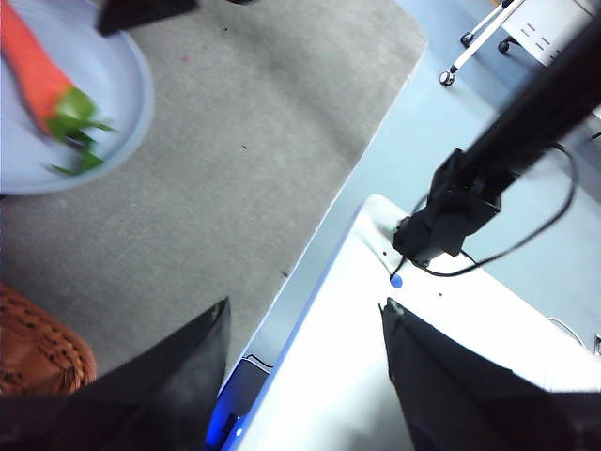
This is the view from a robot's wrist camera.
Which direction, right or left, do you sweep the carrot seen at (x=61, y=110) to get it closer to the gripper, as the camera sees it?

Right

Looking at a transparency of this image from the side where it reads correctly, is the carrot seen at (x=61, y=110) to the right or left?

Left

